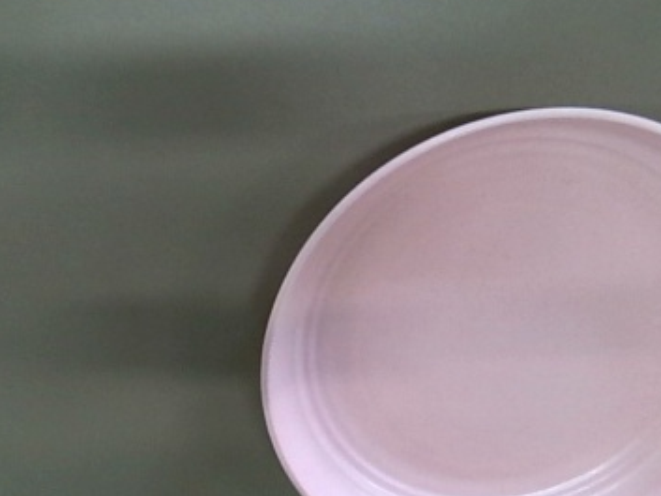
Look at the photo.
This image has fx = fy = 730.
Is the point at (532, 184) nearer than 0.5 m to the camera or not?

yes

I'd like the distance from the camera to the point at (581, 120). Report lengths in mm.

I'd estimate 257 mm.

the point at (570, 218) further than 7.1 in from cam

yes

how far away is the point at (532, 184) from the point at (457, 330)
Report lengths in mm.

approx 65 mm

